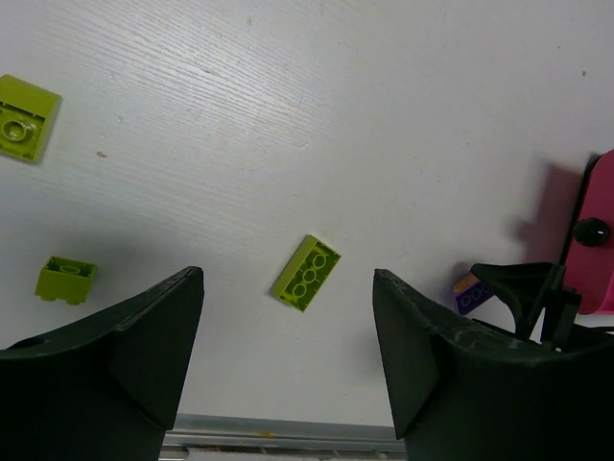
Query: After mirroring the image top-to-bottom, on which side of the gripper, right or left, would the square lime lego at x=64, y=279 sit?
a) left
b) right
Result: a) left
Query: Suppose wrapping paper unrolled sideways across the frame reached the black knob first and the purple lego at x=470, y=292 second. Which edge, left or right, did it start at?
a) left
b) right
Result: b) right
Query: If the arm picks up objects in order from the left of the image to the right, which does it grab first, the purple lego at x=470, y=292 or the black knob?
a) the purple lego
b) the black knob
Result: a) the purple lego
